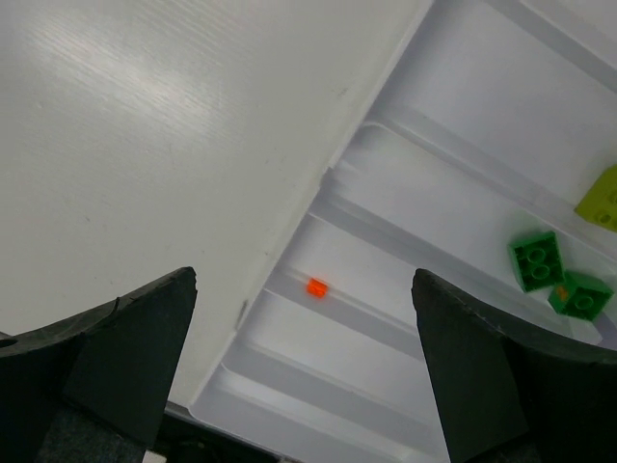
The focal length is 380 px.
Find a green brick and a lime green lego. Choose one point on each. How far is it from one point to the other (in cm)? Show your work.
Green brick: pixel (536, 258), depth: about 29.1 cm
Lime green lego: pixel (596, 207), depth: about 27.4 cm
Difference in the image plane: about 5.1 cm
Depth difference = 29.1 - 27.4 = 1.7 cm
Straight-line distance = sqrt(difference in the image plane^2 + depth difference^2) = sqrt(5.1^2 + 1.7^2) = 5.4 cm
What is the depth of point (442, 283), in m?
0.124
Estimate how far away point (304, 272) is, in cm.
33.9
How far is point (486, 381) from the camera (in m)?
0.085
